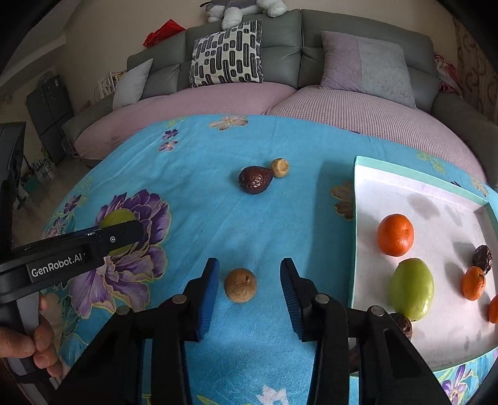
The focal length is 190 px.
Compared with panning right, does panning the camera left carry more or less chance of the green fruit at (403, 293) blocking the middle of the view?
[A] less
[B] more
Answer: [A]
Is the horizontal gap from the green fruit at (403, 293) to the right edge bigger than half the image width?
[A] no
[B] yes
Answer: [A]
